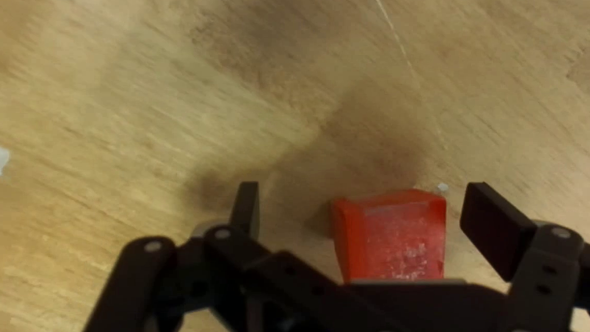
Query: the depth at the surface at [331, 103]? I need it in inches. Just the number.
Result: 6.3
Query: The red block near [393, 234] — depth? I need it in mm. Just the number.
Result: 150
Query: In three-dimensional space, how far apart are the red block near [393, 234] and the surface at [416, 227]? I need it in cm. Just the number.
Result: 1.0
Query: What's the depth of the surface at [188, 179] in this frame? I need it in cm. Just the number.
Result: 16.7
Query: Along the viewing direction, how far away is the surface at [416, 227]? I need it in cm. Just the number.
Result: 15.1
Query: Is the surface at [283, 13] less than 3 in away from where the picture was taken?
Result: nope
